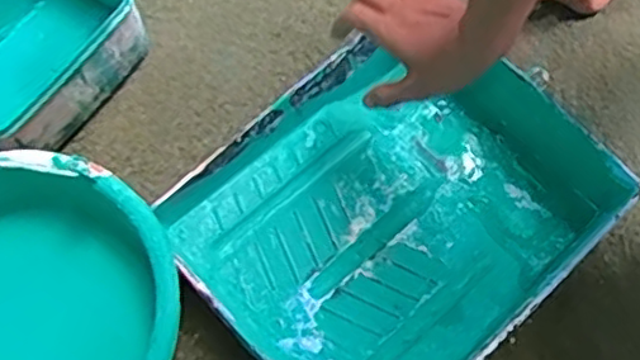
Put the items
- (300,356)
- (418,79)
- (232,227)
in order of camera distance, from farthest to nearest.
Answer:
(232,227)
(300,356)
(418,79)

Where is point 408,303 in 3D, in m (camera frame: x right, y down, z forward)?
(0.078, 0.109, 0.628)

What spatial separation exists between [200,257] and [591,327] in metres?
0.360

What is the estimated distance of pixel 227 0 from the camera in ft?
2.650

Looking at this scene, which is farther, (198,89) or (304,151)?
(198,89)

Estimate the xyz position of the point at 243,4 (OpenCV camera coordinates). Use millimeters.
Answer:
(-76, -184, 804)

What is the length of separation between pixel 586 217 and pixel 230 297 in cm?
33.4

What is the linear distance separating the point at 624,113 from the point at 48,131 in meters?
0.555

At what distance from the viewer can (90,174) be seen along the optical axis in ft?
1.855

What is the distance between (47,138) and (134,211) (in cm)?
20.5

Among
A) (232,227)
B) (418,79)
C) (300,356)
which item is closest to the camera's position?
(418,79)

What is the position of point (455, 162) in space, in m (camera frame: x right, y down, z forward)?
(0.133, -0.017, 0.700)

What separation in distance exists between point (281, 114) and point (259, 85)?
9.8 cm

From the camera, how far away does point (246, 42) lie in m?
0.789

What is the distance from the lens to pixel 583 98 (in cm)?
72.4

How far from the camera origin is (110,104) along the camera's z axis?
0.771 meters

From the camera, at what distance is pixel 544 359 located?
0.626 metres

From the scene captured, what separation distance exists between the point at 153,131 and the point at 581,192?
425 mm

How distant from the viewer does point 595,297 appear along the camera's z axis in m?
0.643

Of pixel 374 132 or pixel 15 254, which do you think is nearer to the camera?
pixel 15 254

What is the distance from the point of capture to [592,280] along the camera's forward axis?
65.0 cm

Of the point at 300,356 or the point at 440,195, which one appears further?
the point at 440,195

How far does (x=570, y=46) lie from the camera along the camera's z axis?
750 millimetres
